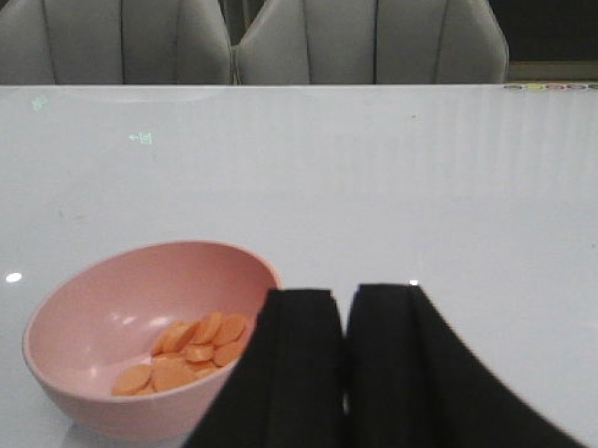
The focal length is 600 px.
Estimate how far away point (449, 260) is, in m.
0.466
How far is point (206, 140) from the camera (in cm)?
70.8
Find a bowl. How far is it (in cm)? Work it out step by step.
Position in the image: (95, 328)
Endpoints: (84, 427), (187, 241)
Span in pixels = √((187 − 84)² + (427 − 241)²) = 213 px
True span ≈ 12.5 cm
Distance from the camera = focal length × true span / span in pixels = 600 × 12.5 / 213 = 35.2 cm
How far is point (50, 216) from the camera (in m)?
0.551
